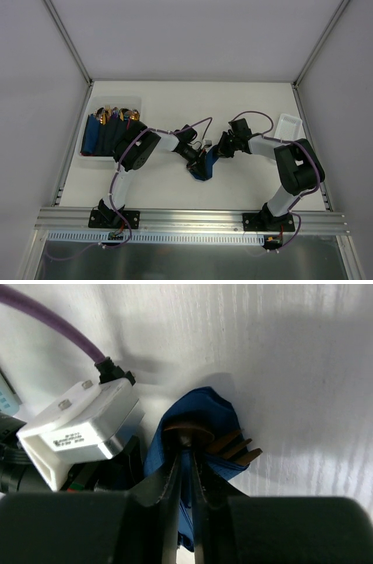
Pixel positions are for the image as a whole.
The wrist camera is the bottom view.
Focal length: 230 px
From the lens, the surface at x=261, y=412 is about 108 mm away.
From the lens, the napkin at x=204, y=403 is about 120 mm away.
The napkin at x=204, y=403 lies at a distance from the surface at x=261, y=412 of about 30 mm.
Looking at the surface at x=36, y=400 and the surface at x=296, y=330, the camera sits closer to the surface at x=296, y=330.
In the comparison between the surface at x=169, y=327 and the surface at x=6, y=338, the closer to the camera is the surface at x=169, y=327.
